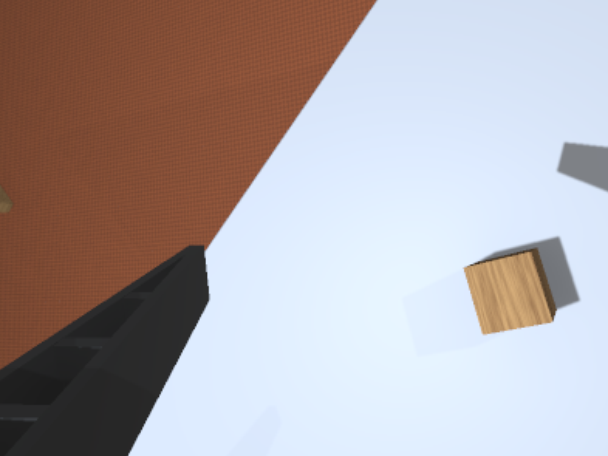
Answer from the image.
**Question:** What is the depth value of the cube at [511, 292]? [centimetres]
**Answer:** 22 centimetres

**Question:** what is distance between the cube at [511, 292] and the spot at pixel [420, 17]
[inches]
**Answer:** 6 inches

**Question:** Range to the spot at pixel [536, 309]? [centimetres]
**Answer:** 22 centimetres

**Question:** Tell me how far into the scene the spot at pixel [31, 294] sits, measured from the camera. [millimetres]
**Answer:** 1901 millimetres

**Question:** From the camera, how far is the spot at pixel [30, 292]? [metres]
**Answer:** 1.91 metres

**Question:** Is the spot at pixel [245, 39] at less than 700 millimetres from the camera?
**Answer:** no

